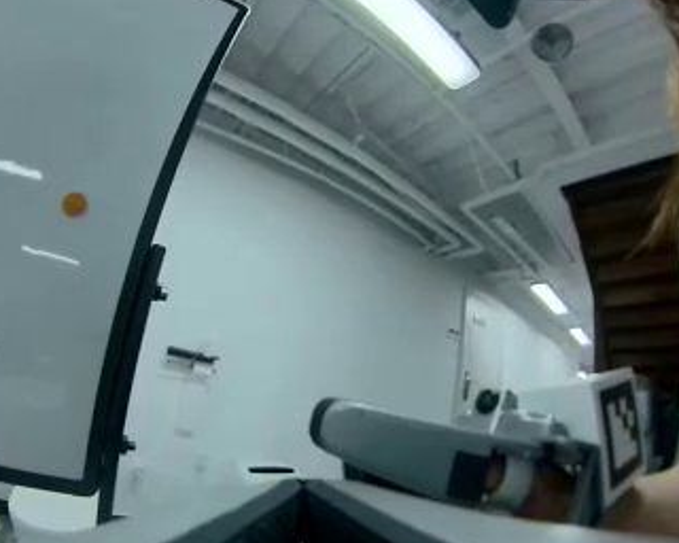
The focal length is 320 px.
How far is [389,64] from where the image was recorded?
1755mm

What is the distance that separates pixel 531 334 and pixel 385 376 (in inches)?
139.51

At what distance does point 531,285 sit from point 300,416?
330.0 centimetres

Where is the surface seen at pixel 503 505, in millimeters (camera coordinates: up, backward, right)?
(-104, -119, 81)

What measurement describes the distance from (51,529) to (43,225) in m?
0.918

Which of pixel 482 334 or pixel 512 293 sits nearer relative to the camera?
pixel 482 334

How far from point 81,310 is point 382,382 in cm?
239.2

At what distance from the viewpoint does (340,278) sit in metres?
2.359

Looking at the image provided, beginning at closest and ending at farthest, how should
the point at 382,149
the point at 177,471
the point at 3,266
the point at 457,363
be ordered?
the point at 3,266 → the point at 177,471 → the point at 382,149 → the point at 457,363

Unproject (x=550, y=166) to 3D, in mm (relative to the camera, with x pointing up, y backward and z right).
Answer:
(714, -1959, 1387)

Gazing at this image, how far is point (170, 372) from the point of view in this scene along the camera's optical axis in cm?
145.8

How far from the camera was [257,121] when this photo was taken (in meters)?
1.840

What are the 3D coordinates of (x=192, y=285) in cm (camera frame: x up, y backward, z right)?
(-6.1, -164.8, -81.5)

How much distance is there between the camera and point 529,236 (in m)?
3.185

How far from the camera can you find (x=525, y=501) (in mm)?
119

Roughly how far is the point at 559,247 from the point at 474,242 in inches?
37.81

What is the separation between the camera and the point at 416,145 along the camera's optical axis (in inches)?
92.73

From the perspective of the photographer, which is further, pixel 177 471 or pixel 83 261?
pixel 177 471

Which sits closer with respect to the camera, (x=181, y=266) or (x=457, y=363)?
(x=181, y=266)

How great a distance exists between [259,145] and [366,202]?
89.2cm

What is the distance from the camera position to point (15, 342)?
23.4cm

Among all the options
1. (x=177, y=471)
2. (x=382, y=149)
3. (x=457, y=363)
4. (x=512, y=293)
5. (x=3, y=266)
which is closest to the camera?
(x=3, y=266)

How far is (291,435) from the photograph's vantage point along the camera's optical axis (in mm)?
1819
